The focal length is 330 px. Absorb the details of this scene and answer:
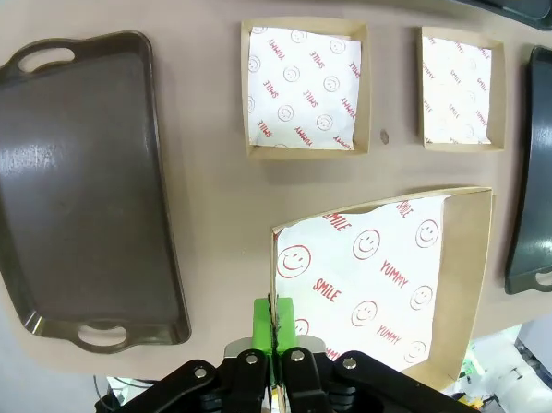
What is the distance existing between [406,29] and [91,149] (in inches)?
15.53

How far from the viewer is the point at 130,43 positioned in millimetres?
305

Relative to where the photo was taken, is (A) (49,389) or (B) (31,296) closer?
(B) (31,296)

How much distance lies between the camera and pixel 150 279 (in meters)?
0.403

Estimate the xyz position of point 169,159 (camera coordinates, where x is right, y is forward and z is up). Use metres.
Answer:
(-0.120, 0.362, 0.054)

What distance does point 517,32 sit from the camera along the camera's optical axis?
0.338 metres

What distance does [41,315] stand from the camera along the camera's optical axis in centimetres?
41.5

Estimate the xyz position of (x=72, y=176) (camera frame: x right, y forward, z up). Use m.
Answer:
(-0.246, 0.353, 0.038)

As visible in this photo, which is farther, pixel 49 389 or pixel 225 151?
pixel 49 389

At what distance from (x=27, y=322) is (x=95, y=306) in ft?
0.454

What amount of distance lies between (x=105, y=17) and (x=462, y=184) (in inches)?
19.30

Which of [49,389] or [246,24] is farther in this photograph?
[49,389]

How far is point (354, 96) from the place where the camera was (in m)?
0.355

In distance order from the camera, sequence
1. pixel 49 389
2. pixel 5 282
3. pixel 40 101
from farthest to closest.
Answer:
pixel 49 389
pixel 5 282
pixel 40 101

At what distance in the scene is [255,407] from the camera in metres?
0.075

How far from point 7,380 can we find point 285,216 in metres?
2.482

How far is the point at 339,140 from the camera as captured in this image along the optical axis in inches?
14.51

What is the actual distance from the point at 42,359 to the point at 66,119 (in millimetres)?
421

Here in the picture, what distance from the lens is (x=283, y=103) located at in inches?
13.83

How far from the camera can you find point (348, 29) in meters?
0.331

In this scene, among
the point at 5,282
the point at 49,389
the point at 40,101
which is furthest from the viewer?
the point at 49,389

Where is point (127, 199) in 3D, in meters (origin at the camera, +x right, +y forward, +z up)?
(-0.175, 0.368, 0.009)

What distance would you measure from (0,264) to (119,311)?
19.9 centimetres
